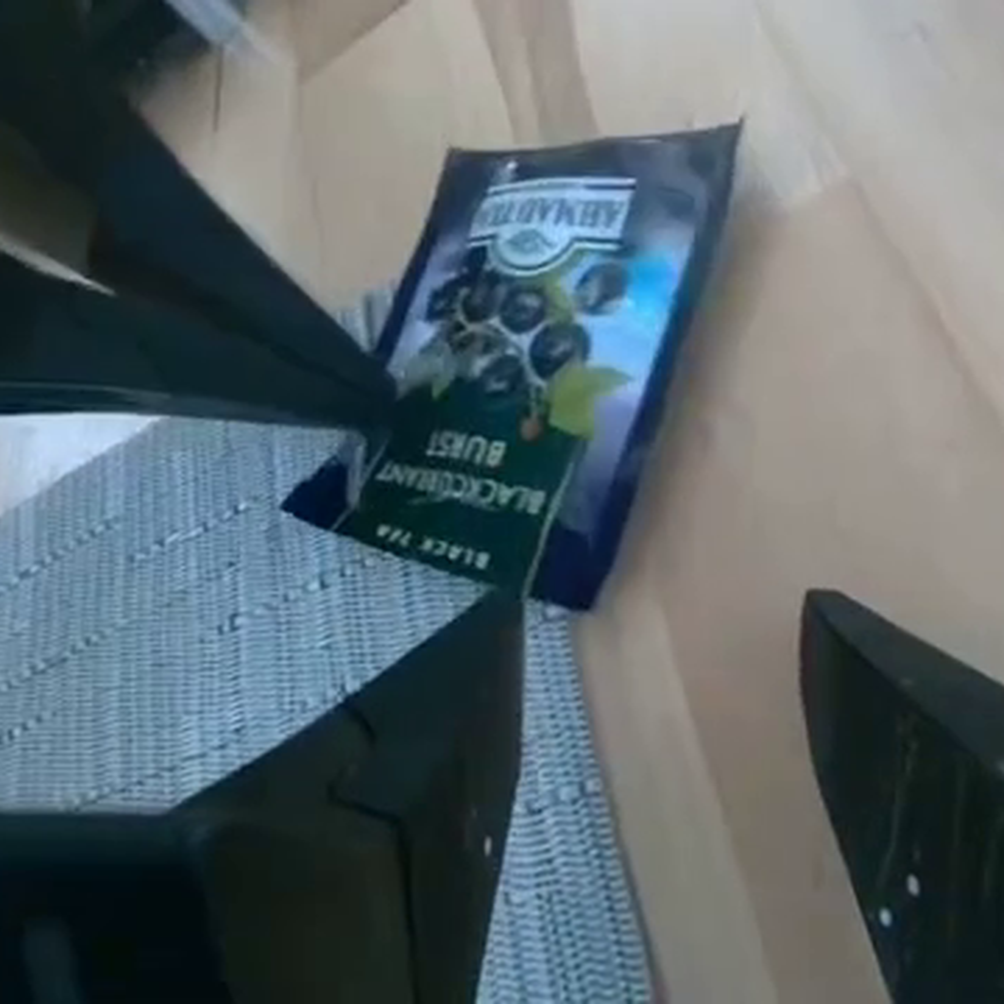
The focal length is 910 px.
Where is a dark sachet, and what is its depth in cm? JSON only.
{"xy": [548, 294], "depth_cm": 13.9}
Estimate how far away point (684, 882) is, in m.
0.107
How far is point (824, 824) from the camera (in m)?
0.102
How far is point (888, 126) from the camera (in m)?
0.127
